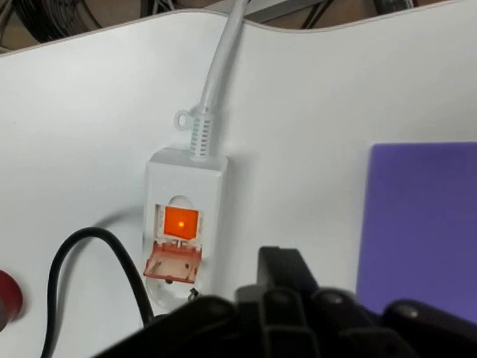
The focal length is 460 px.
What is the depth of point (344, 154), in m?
0.301
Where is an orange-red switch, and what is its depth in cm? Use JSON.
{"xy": [181, 223], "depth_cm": 29.0}
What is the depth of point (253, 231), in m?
0.330
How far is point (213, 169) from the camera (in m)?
0.276
